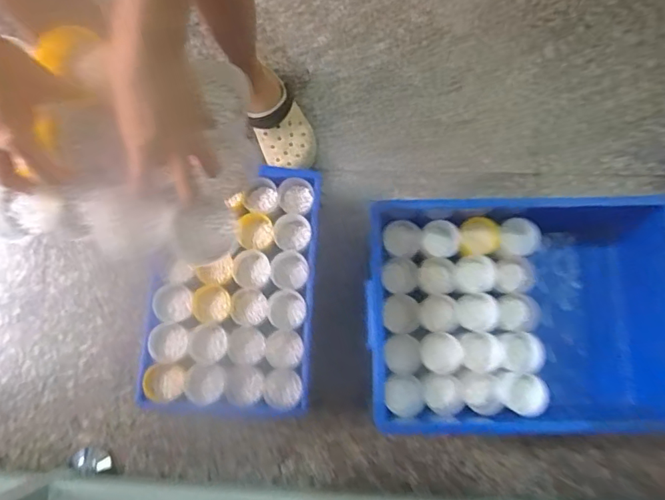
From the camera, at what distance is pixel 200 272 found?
839 mm

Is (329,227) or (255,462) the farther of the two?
(329,227)

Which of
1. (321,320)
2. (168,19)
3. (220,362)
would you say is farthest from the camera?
(321,320)

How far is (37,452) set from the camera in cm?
87.1

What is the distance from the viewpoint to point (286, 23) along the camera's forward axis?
39.03 inches

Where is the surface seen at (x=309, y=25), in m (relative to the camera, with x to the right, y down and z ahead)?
(-0.045, -0.452, 1.010)

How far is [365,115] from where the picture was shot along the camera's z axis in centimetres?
98.0

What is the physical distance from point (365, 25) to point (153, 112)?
74.5cm

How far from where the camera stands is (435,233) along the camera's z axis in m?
0.827

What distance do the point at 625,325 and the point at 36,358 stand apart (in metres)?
1.041

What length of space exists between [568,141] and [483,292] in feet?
1.269

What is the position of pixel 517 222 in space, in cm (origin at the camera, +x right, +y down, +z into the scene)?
(30.3, -4.5, 82.0)

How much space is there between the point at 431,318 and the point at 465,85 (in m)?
0.474

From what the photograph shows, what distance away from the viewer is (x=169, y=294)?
0.828 metres

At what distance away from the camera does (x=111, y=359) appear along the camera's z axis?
0.898 m

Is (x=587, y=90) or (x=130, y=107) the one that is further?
(x=587, y=90)

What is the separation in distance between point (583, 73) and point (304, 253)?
2.207 ft

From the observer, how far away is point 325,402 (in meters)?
0.887

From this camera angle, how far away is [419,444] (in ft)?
2.886

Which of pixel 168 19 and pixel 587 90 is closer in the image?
pixel 168 19

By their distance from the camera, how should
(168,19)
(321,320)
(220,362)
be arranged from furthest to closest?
(321,320), (220,362), (168,19)

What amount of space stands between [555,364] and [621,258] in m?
0.241

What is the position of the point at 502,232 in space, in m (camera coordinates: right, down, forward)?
(0.282, -0.029, 0.832)
